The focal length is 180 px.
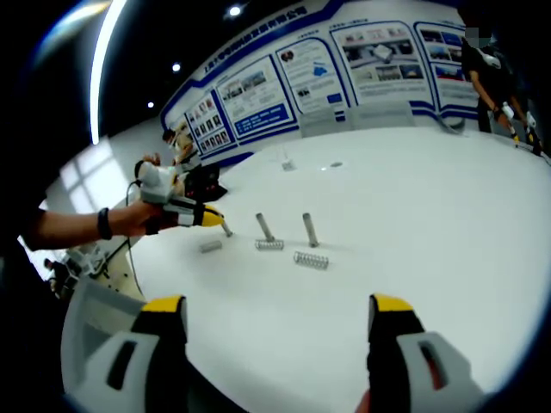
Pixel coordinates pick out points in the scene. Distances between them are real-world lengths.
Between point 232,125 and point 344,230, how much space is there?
9.858ft

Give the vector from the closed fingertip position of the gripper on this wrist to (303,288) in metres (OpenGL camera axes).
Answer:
(0.028, -0.035, -0.093)

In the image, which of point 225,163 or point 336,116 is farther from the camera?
point 225,163

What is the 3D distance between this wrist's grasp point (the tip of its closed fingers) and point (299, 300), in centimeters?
9.3

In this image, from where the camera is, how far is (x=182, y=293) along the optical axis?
274 mm

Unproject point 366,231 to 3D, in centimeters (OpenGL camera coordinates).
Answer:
(13.8, -2.9, -26.1)

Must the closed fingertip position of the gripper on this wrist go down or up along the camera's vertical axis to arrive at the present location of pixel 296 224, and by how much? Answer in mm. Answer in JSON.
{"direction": "up", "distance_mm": 41}

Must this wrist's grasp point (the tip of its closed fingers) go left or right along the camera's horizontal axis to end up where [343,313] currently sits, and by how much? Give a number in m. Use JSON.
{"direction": "right", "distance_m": 0.068}

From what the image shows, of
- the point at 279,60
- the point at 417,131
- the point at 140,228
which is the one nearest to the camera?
the point at 140,228

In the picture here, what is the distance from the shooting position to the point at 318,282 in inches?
8.57

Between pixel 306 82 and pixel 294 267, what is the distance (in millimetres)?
2275

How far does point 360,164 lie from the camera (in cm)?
48.5

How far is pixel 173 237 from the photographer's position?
0.501 metres

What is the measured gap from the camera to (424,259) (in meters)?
0.173

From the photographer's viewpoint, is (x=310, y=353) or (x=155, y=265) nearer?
(x=310, y=353)

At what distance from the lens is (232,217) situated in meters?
0.467

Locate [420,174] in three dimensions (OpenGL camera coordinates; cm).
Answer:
(34.5, 9.5, -33.2)

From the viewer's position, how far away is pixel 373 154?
52.1 cm

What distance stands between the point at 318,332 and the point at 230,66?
3.111 meters

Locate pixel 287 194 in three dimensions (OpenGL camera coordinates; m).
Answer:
(0.023, 0.051, -0.475)

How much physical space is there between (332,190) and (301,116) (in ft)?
6.160

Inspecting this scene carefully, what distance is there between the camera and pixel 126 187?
10.158ft

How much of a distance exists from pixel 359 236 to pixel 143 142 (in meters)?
5.054

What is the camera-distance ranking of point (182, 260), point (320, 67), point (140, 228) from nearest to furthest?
point (140, 228)
point (182, 260)
point (320, 67)

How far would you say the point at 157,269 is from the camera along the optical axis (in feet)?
1.215

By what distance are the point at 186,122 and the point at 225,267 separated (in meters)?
4.033

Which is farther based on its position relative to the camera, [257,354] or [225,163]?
[225,163]
